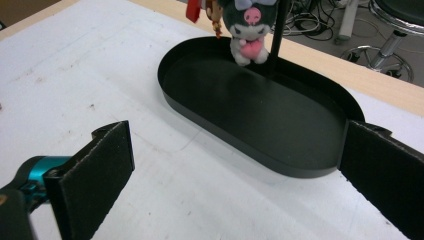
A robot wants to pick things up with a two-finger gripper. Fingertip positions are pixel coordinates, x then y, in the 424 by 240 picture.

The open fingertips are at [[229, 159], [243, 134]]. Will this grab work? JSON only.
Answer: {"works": true}

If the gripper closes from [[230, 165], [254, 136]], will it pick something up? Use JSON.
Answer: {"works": true}

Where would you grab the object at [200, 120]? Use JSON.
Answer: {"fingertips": [[229, 128], [230, 156]]}

